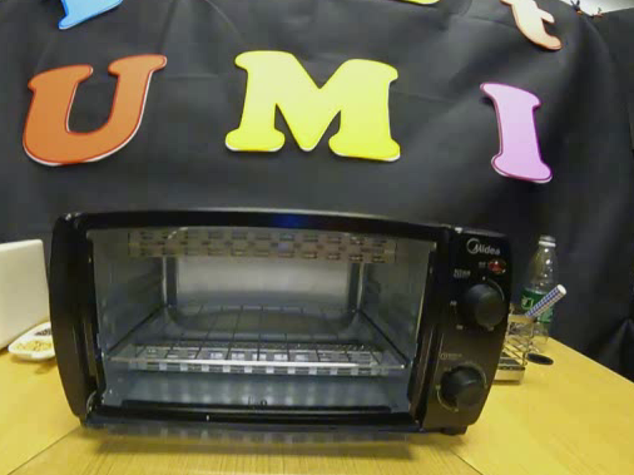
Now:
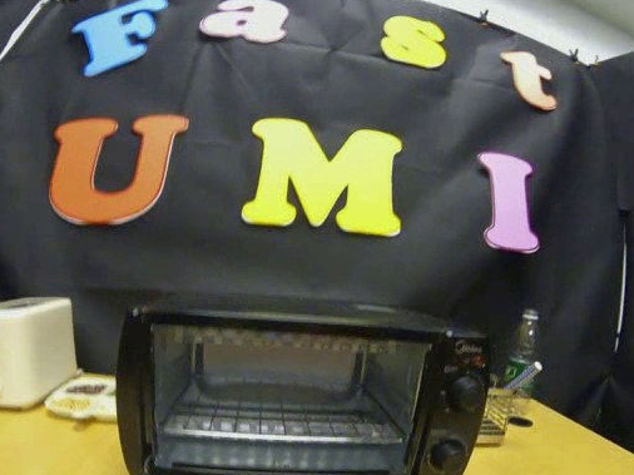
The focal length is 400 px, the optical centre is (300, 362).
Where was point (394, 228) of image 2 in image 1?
[392, 153]
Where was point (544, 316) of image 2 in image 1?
[559, 249]
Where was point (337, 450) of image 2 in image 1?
[328, 384]
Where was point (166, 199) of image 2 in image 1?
[144, 134]
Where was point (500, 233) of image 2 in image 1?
[509, 161]
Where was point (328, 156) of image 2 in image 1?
[318, 83]
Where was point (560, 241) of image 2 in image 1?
[573, 176]
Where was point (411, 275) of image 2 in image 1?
[413, 201]
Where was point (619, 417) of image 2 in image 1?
out of view
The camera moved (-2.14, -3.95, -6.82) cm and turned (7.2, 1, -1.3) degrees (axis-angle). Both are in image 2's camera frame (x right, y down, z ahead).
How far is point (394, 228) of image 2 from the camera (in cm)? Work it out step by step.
Same point in image 1: (392, 153)
Lens distortion: too large to triangulate
Depth ≈ 76.3 cm
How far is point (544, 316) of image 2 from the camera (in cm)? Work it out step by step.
Same point in image 1: (559, 249)
Lens distortion: too large to triangulate
Depth ≈ 82.7 cm
